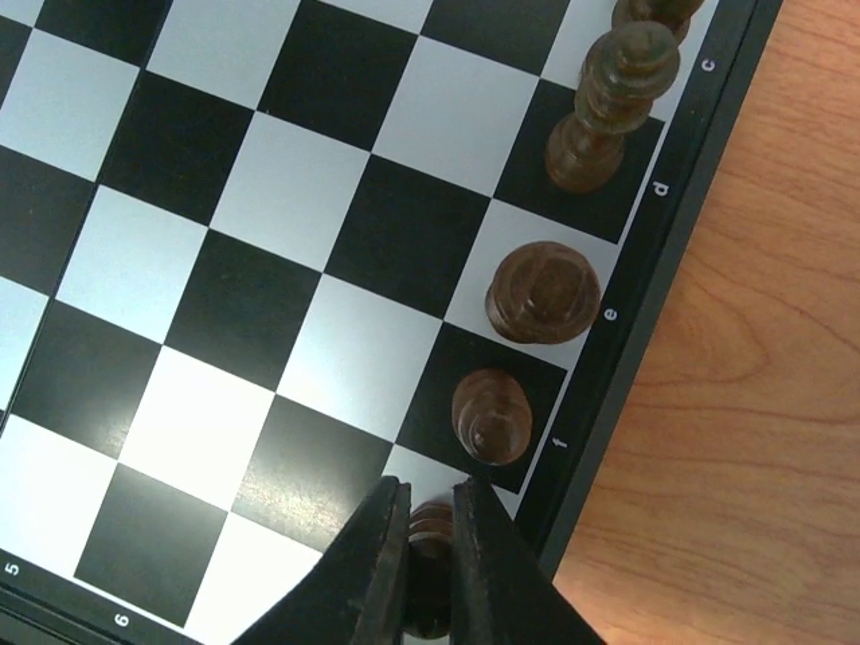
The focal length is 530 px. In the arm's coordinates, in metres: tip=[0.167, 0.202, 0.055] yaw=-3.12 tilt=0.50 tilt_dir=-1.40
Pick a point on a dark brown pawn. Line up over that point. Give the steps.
Dark brown pawn: at (491, 410)
Going straight down, the gripper lands at: (447, 469)
Error right in the picture ≈ 0.009 m
Error up in the picture ≈ 0.020 m
Picture right, in the arm's axes = (cos(yaw), sin(yaw)) = (cos(-3.12), sin(-3.12)) = (-1.000, -0.022)
Picture up, in the arm's axes = (-sin(yaw), cos(yaw)) = (0.022, -1.000)
Move = error right × picture right + error up × picture up = 0.009 × (-1.000, -0.022) + 0.020 × (0.022, -1.000) = (-0.009, -0.020) m
Goal = tip + move = (0.167, 0.202) + (-0.009, -0.020) = (0.158, 0.182) m
Length of the move = √((-0.009)² + (-0.020)²) = 0.022 m
Lined up to begin with (within 0.02 m)? 0.022 ≥ 0.02, so no
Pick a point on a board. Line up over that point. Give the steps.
Board: at (266, 200)
Going straight down, the gripper lands at: (447, 469)
Error right in the picture ≈ -0.045 m
Error up in the picture ≈ 0.065 m
Picture right, in the arm's axes = (cos(yaw), sin(yaw)) = (cos(-3.12), sin(-3.12)) = (-1.000, -0.022)
Picture up, in the arm's axes = (-sin(yaw), cos(yaw)) = (0.022, -1.000)
Move = error right × picture right + error up × picture up = -0.045 × (-1.000, -0.022) + 0.065 × (0.022, -1.000) = (0.046, -0.064) m
Goal = tip + move = (0.167, 0.202) + (0.046, -0.064) = (0.213, 0.138) m
Length of the move = √(0.046² + (-0.064)²) = 0.079 m
Lined up to begin with (within 0.02 m)? 0.079 ≥ 0.02, so no
